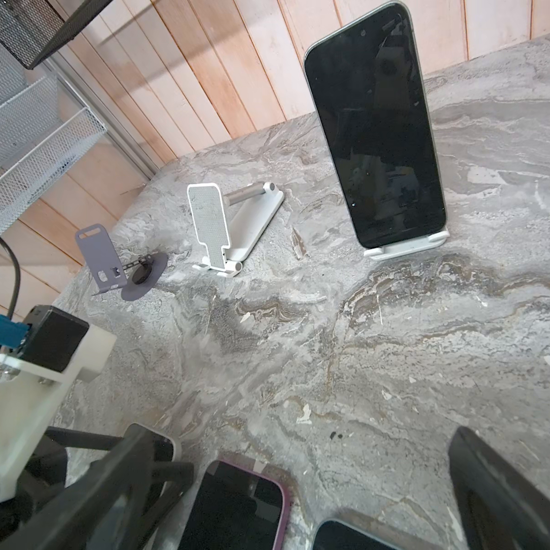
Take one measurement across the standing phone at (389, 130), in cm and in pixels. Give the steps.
Actual span: about 7.2 cm
Endpoints: (326, 142), (430, 123)
Apparent span = sqrt((430 - 326)^2 + (142 - 123)^2) = 106 px
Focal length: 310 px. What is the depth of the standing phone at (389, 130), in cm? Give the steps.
Distance = focal length * actual span / apparent span = 310 * 7.2 / 106 = 21.1 cm
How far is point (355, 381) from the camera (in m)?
0.221
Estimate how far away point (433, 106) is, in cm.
37.4
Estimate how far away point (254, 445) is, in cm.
22.8
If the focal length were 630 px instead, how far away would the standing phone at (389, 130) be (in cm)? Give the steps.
Distance = focal length * actual span / apparent span = 630 * 7.2 / 106 = 42.8 cm
